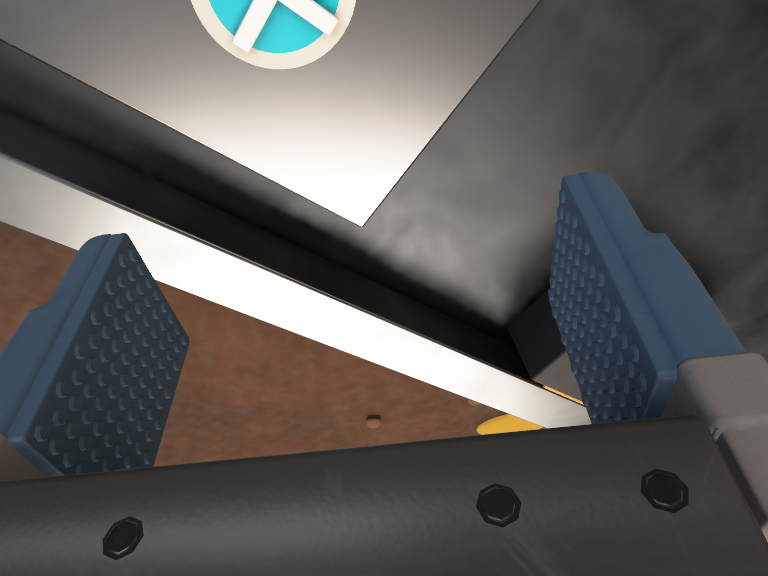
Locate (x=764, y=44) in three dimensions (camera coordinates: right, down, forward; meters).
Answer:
(0.195, -0.125, 0.279)

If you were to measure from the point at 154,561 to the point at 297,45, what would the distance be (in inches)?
8.75

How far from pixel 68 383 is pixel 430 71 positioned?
211 mm

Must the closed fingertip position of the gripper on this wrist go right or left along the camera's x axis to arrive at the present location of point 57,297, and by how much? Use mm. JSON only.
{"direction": "left", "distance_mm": 56}

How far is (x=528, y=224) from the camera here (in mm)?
331

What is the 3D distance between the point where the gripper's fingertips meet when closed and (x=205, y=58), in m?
0.156

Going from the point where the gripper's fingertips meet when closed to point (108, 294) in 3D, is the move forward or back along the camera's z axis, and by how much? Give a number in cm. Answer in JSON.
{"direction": "back", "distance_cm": 2.0}

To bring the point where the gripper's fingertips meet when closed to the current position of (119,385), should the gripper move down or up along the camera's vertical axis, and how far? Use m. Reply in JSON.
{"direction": "down", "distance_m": 0.025}

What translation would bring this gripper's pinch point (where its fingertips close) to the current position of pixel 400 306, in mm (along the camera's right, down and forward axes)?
(18, 16, 209)

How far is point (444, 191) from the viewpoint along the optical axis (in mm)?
307

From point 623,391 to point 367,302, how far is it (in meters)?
0.234

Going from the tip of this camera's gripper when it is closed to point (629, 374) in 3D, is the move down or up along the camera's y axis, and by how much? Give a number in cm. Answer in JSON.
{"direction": "down", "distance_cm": 1.9}

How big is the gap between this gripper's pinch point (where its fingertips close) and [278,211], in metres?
0.179

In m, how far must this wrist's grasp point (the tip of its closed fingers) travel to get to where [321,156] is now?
0.156

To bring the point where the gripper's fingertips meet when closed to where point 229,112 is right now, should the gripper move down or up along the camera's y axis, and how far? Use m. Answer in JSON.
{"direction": "up", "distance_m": 0.076}

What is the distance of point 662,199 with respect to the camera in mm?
335

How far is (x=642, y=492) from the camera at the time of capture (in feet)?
0.193

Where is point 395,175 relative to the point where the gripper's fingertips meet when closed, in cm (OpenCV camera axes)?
(1.3, -5.4, 15.5)

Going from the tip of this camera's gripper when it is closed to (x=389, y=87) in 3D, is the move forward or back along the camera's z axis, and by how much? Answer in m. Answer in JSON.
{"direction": "forward", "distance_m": 0.125}

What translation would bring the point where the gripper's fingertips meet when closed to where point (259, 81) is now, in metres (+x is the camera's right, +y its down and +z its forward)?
(-0.048, -0.088, 0.114)
